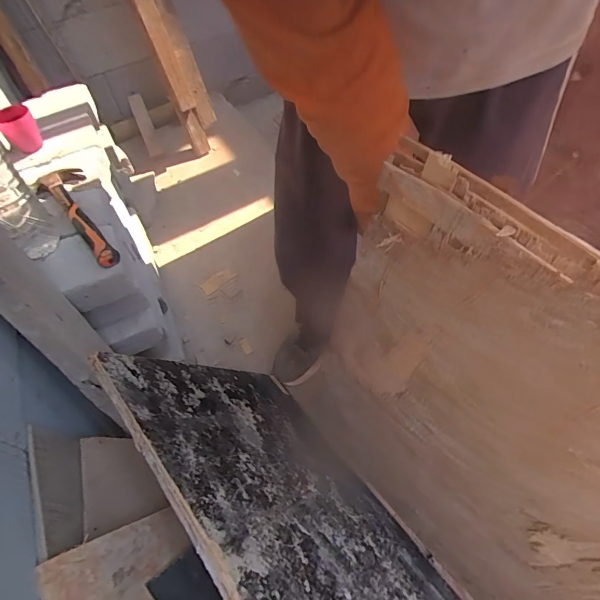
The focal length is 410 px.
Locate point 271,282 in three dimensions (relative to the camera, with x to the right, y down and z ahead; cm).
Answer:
(-8.6, -5.3, 124.7)

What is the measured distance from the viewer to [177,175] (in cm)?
153.9

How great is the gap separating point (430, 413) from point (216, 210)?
119.3 centimetres

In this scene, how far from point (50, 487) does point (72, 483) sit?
2.70 inches

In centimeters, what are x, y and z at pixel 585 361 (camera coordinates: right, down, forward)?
(22.9, 4.9, 32.9)

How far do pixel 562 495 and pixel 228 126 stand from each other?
1673 mm

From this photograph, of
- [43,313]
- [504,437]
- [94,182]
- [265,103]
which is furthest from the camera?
[265,103]

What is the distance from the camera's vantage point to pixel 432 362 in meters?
0.48

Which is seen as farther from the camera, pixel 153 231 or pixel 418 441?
pixel 153 231

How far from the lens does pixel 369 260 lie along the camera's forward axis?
0.46 m

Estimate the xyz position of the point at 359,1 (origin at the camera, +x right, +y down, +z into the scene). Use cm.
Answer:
(5.2, -26.1, 35.8)

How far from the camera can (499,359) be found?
1.310 ft

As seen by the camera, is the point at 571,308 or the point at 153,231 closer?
the point at 571,308

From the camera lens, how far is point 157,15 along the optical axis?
1256mm

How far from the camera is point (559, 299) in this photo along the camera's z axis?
1.038 ft

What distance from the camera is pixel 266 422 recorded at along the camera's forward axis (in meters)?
0.74

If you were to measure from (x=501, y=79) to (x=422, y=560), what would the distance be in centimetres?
79.8

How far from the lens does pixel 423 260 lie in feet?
1.32

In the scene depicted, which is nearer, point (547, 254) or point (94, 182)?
point (547, 254)

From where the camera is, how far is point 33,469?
57.5 centimetres

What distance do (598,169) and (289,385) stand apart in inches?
30.88

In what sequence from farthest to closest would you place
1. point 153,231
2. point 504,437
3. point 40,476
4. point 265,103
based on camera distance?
1. point 265,103
2. point 153,231
3. point 40,476
4. point 504,437

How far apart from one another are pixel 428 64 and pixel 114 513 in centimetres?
77.6
